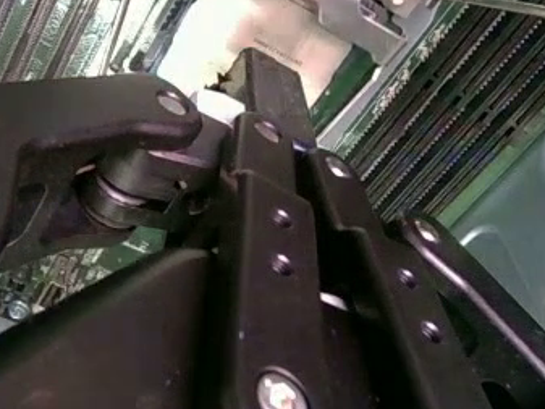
Who is nearer to the camera, pixel 225,159 or pixel 243,317? Tell me briefly.
Pixel 243,317, by the look of it.
How far back from the lens is pixel 426,219 (centimeters)? A rough figure will do. Tell me briefly.
14 cm from the camera.
Find the depth of pixel 285,201. Give it in centimeters. A rough figure will do. Tell me briefly.
Close to 10 cm.
Quick one: depth of pixel 25,29 (centimeters)? A rough figure will do. Tell me briefly.
17 cm, roughly.
